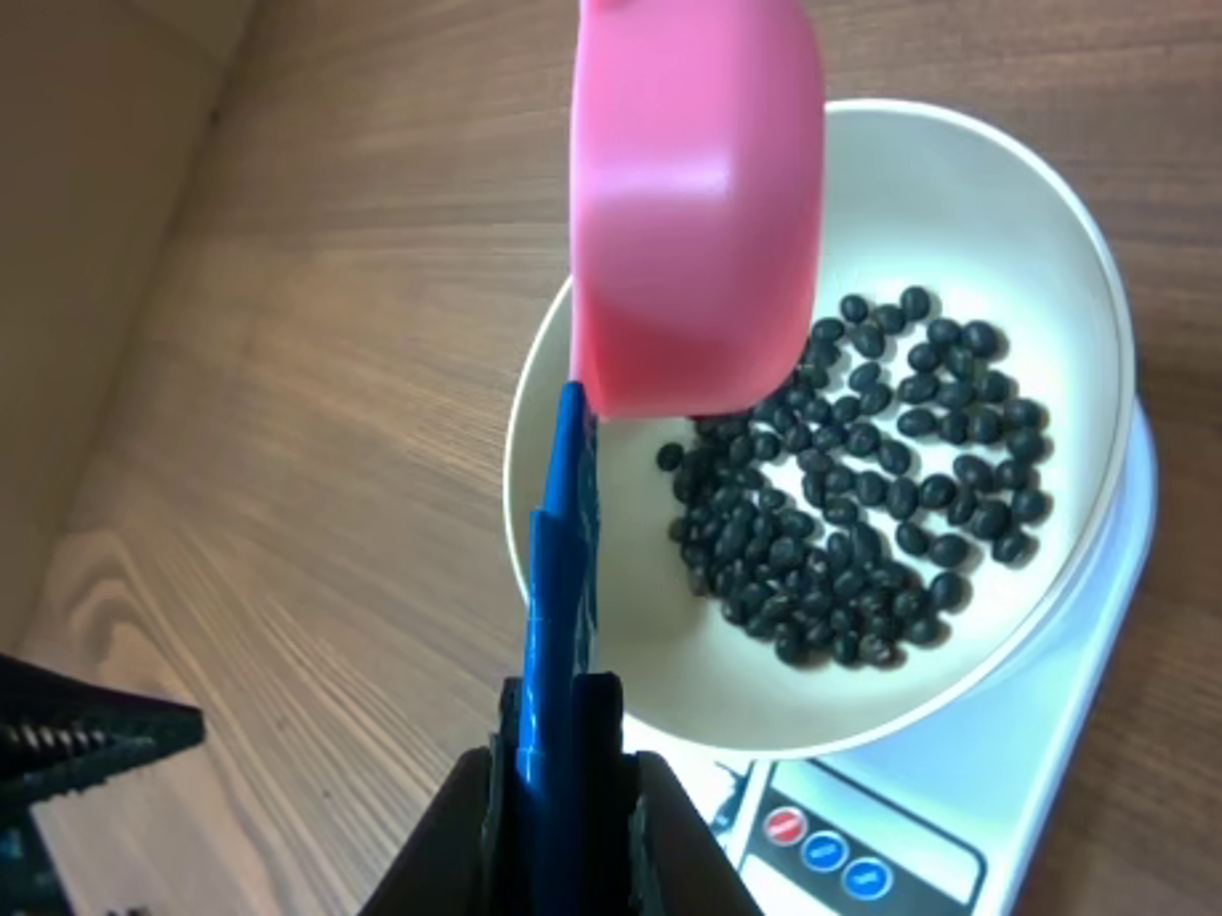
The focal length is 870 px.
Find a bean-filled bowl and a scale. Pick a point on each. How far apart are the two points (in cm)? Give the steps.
Bean-filled bowl: at (853, 528), depth ≈ 24.9 cm
Scale: at (877, 837), depth ≈ 24.9 cm
Gap across the image ≈ 9.0 cm
Depth gap = 24.9 - 24.9 = 0.0 cm
Straight-line distance = √(gap across the image² + depth gap²) = √(9.0² + 0.0²) = 9.0 cm
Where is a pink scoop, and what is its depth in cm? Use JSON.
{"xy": [698, 121], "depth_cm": 11.5}
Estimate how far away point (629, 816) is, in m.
0.085
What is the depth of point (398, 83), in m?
0.593
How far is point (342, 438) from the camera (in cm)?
53.2
